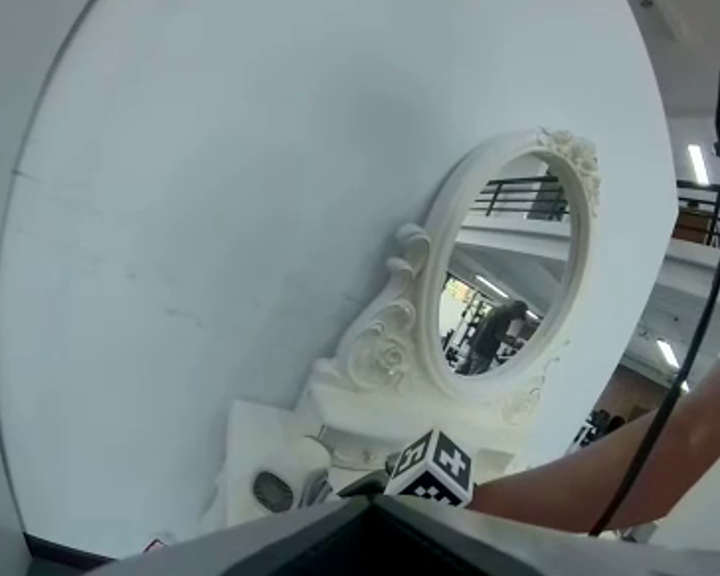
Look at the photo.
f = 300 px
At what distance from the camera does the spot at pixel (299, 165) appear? 51.0 centimetres
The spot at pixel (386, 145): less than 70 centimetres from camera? yes
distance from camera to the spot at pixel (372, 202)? 56.4 centimetres
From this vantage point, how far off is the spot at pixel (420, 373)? 61.1 centimetres
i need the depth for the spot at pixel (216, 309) 50.2 centimetres
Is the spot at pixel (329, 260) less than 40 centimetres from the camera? no
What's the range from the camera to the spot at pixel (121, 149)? 40.5 centimetres
